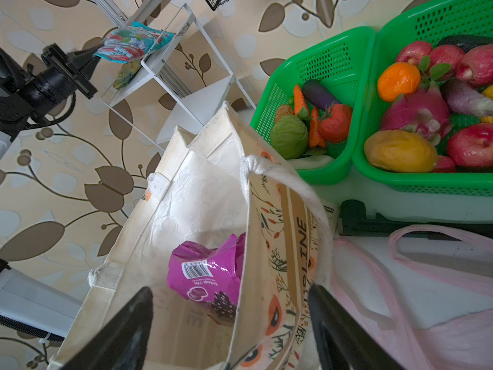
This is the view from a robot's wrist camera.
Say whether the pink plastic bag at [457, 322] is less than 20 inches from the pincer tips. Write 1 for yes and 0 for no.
1
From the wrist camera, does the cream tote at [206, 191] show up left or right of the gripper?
Left
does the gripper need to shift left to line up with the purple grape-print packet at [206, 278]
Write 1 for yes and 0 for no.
1
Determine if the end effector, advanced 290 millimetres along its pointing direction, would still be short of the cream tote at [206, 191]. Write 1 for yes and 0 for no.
0
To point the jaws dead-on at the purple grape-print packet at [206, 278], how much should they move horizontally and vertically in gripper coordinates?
Left: 29 millimetres / down: 128 millimetres
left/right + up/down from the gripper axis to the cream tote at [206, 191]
Left: 36 millimetres / down: 73 millimetres
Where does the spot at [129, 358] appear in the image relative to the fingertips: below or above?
Below
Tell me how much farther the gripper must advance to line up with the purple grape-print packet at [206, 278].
Approx. 115 millimetres
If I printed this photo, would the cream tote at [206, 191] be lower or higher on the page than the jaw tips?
Higher
